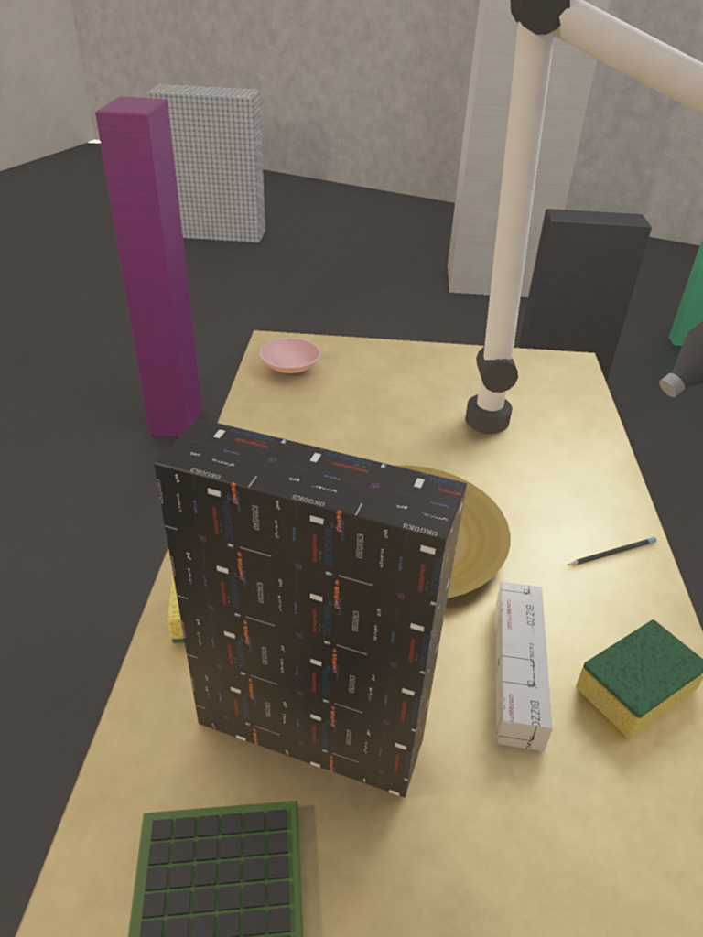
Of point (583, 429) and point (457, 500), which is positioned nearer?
point (457, 500)

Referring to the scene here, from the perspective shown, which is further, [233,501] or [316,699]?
[316,699]

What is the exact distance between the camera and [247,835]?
592 mm

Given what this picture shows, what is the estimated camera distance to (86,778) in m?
0.644

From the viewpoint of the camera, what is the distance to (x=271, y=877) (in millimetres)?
568

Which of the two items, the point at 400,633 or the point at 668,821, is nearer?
the point at 400,633

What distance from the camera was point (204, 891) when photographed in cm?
55.8

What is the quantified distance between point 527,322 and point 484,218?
1.108m

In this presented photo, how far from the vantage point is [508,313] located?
38.46 inches

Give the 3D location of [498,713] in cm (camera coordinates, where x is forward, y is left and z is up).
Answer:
(69.4, -14.1, -23.5)

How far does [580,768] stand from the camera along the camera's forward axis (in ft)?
2.190

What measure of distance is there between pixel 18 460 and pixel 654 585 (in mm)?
1920

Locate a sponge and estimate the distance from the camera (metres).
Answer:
(641, 677), 0.701 metres

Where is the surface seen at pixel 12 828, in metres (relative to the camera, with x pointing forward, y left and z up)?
(1.333, 0.626, -0.665)

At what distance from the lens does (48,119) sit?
4.637 metres

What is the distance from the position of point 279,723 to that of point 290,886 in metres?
0.126

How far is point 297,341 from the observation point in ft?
4.097

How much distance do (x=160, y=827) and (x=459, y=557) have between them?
44.2cm

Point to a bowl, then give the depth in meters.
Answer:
(290, 354), 1.246 meters
